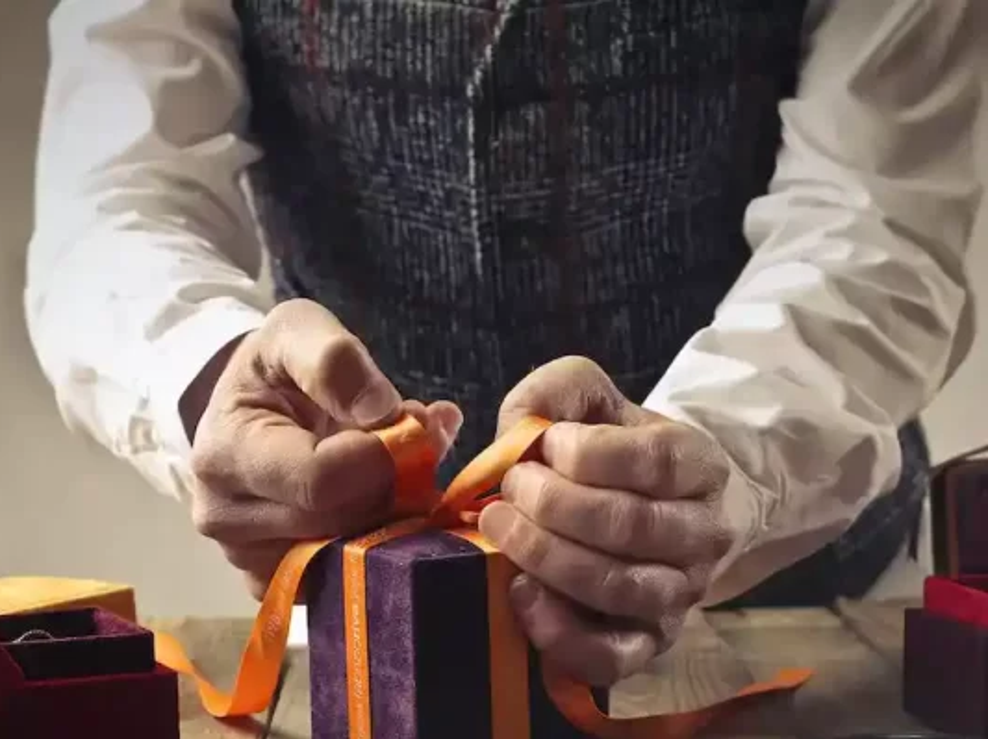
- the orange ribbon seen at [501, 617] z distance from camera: 82 cm
